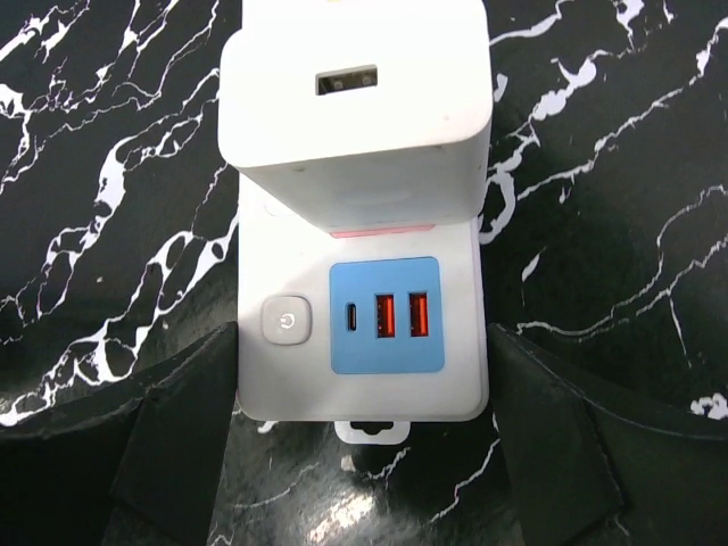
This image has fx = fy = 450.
In the OpenGL convention, where the camera looks down the negative z axis, which object has the more negative z value, the white plug adapter located at (357, 101) or the white power strip located at (289, 381)?
[a] the white power strip
[b] the white plug adapter
[a]
If a flash went off at the camera, which object would its light reach last, the white plug adapter located at (357, 101) or the white power strip located at (289, 381)?
[a] the white plug adapter
[b] the white power strip
[b]
